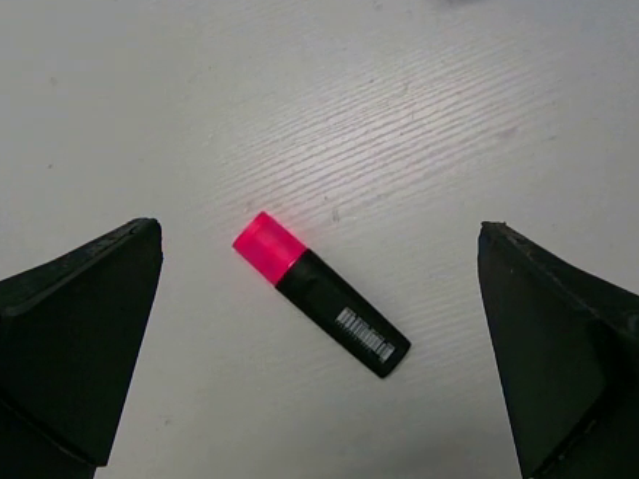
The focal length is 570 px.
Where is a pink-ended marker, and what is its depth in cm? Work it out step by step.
Pixel: (271, 251)
Edge pixels: (246, 227), (398, 362)
Apparent size = sqrt((398 - 246)^2 + (362 - 227)^2) = 203 px
Physical size ≈ 10.4 cm
Distance from the camera = focal length * physical size / apparent size = 570 * 10.4 / 203 = 29.2 cm
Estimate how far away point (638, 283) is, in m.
0.289
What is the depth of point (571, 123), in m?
0.306
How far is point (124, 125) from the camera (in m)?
0.335
